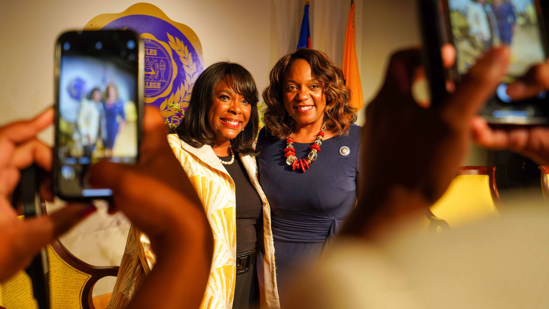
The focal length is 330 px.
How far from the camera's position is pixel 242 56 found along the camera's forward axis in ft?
8.50

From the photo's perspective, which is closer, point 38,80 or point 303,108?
point 303,108

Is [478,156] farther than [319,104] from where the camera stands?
Yes

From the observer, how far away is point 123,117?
0.78 ft

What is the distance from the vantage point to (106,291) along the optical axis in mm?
2002

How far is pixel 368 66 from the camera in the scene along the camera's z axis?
282cm

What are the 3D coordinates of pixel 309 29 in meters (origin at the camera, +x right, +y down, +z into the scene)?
(0.29, -1.04, 2.74)

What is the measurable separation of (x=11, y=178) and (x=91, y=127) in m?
0.06

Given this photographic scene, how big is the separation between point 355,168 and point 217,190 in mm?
488

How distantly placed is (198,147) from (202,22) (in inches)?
63.6

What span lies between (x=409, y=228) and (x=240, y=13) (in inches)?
104

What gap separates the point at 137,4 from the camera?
2.06 meters

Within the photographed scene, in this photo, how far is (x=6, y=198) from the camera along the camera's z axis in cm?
23

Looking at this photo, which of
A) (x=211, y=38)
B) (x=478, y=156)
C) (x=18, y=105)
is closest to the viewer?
(x=18, y=105)

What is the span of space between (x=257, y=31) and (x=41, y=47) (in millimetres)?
1522

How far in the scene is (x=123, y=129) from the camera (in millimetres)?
234

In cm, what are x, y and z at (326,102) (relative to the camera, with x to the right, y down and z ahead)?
(20, -20, 127)

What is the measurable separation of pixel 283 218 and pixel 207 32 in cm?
178

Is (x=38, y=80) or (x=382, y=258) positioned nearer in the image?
(x=382, y=258)

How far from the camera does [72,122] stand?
0.24 metres

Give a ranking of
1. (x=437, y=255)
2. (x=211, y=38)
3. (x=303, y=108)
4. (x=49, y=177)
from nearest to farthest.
(x=49, y=177), (x=437, y=255), (x=303, y=108), (x=211, y=38)

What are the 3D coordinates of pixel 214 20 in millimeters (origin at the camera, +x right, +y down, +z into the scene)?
(-448, -993, 2438)

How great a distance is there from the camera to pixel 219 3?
2.45 metres
